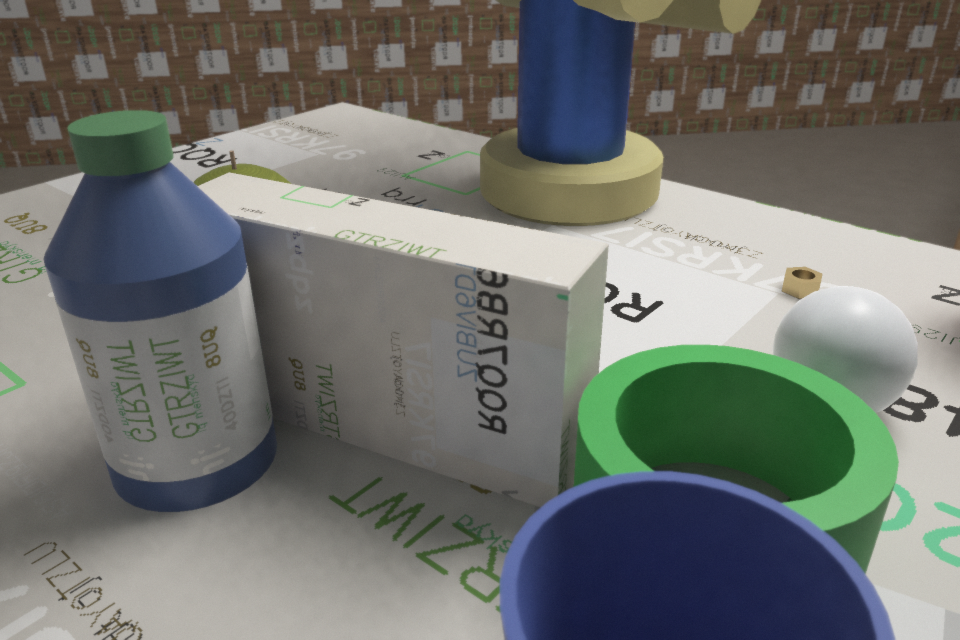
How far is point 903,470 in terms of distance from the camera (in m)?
0.319

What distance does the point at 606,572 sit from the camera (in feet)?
0.581

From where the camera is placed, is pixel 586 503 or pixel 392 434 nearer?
pixel 586 503

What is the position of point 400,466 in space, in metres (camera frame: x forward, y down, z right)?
(0.324, 0.059, -0.032)

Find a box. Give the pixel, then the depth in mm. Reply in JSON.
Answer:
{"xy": [423, 331], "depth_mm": 288}

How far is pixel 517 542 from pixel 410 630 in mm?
118

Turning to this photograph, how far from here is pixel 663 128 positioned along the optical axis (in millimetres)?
3086

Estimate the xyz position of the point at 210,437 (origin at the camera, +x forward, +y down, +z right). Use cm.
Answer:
(29.2, 4.3, -9.9)

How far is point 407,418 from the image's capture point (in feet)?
1.025

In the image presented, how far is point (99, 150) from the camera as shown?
0.821 feet

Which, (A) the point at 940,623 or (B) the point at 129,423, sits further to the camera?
(B) the point at 129,423

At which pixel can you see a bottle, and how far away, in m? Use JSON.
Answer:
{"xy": [160, 321], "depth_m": 0.263}

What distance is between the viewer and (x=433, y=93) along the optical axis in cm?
290.2

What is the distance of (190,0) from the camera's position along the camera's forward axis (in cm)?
264.4

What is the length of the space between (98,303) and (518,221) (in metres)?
0.329

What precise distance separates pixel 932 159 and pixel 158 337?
3.126 m

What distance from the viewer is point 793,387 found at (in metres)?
0.286

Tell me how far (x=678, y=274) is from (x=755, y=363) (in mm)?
182

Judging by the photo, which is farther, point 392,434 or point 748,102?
point 748,102
